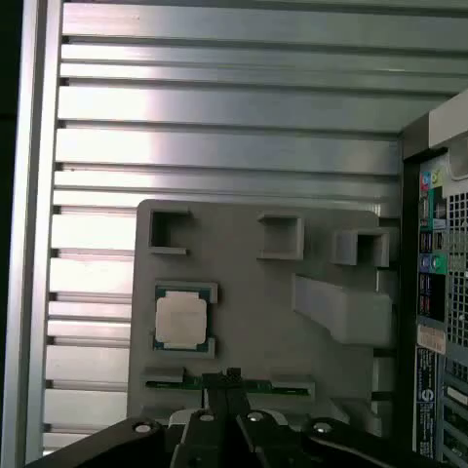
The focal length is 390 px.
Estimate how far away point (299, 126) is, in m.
0.357
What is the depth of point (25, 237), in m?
0.355
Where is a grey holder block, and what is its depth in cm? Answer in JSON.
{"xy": [356, 316], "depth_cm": 20.6}
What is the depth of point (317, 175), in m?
0.357
